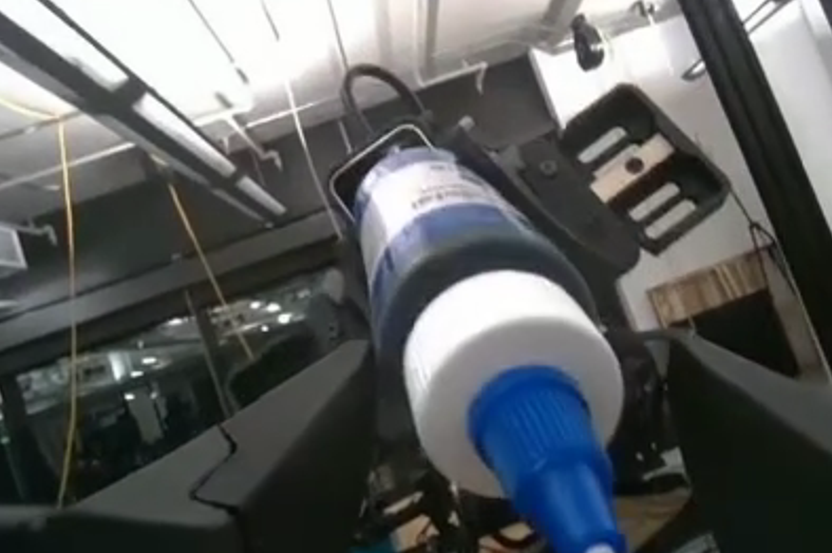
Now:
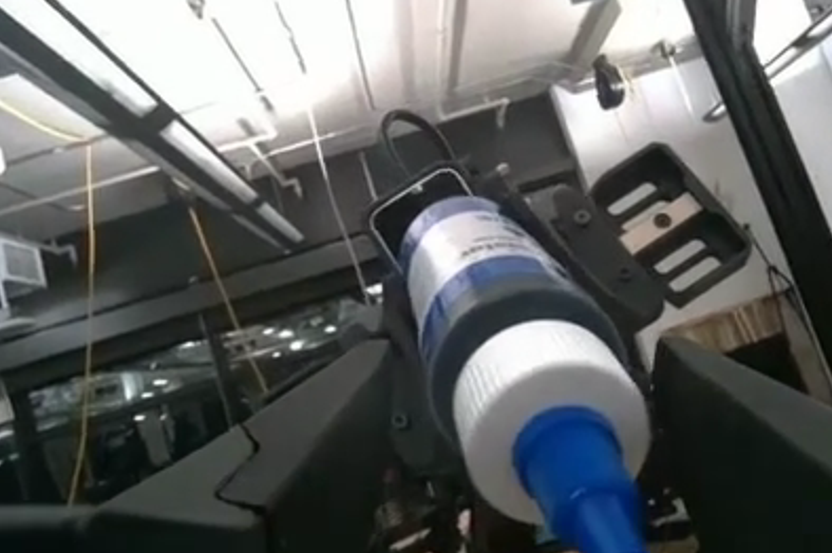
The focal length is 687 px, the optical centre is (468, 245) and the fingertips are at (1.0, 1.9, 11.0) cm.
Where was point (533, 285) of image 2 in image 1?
[489, 235]
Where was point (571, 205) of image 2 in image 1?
[538, 156]
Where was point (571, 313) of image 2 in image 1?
[532, 263]
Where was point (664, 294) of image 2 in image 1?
[639, 242]
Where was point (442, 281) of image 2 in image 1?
[391, 234]
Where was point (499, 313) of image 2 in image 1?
[452, 264]
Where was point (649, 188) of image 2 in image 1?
[619, 133]
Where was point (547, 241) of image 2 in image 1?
[510, 191]
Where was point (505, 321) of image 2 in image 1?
[459, 273]
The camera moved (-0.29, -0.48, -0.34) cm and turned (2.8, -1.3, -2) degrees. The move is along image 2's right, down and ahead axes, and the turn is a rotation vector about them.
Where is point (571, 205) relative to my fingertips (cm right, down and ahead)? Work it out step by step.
In image 1: (538, 156)
Lens distortion: small, but there's too little parallax to triangulate reliably
Depth: about 24.1 cm
Right of the camera = (x - centre x) * depth / focal length = (571 - 468) * 24.1 / 687 = 3.6 cm
Down from the camera = (y - centre y) * depth / focal length = (205 - 245) * 24.1 / 687 = -1.4 cm
From the fingertips = (right, down, depth) - fingertips = (3.6, -1.4, 24.1) - (1.0, 1.9, 11.0) = (2.6, -3.3, 13.1) cm
Between the fingers? no
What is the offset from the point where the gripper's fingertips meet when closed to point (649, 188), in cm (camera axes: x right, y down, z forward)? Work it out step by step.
In image 1: (619, 133)
Lens distortion: small, but there's too little parallax to triangulate reliably
Depth: about 26.4 cm
Right of the camera = (x - centre x) * depth / focal length = (649 - 468) * 26.4 / 687 = 7.0 cm
Down from the camera = (y - centre y) * depth / focal length = (188 - 245) * 26.4 / 687 = -2.2 cm
From the fingertips = (right, down, depth) - fingertips = (7.0, -2.2, 26.4) - (1.0, 1.9, 11.0) = (6.0, -4.1, 15.4) cm
Between the fingers? no
